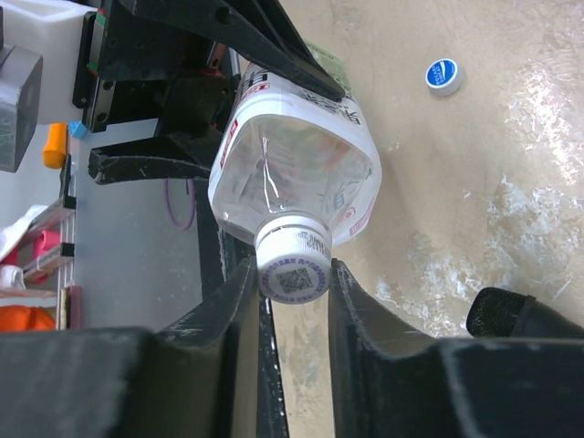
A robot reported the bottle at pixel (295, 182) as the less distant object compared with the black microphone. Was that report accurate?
Yes
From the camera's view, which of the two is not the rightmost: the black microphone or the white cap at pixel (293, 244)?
The white cap
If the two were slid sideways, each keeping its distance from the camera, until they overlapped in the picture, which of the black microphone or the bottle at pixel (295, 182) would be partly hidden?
The black microphone
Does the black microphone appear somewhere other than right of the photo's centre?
No
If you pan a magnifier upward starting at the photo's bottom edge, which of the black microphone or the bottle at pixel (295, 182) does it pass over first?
The black microphone
